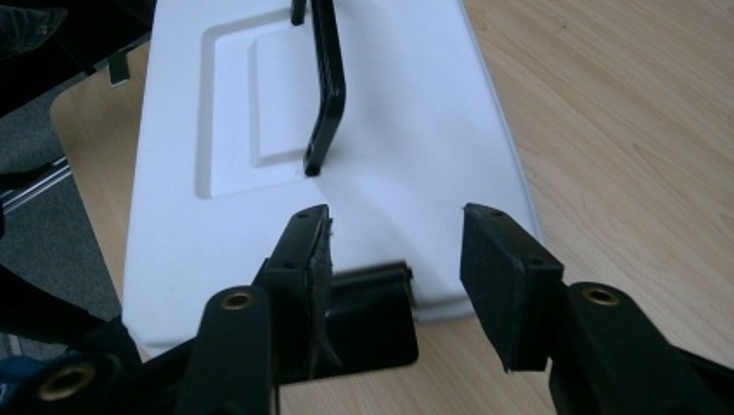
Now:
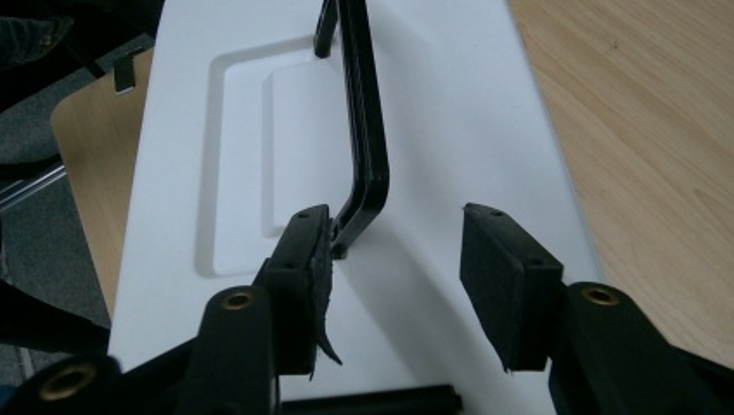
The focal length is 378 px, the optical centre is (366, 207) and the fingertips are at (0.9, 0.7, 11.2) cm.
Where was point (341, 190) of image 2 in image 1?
[312, 115]
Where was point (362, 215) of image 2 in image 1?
[326, 126]
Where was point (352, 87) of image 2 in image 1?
[319, 44]
